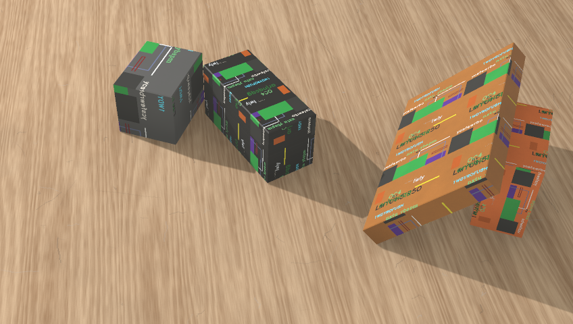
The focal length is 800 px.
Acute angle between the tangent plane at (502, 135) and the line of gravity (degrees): 47
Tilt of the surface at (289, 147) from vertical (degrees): 0
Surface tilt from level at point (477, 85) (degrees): 47
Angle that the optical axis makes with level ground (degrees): 43
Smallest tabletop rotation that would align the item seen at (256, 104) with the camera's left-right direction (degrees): 56
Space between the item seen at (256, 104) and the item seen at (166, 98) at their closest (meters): 0.008
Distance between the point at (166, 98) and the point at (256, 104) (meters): 0.073
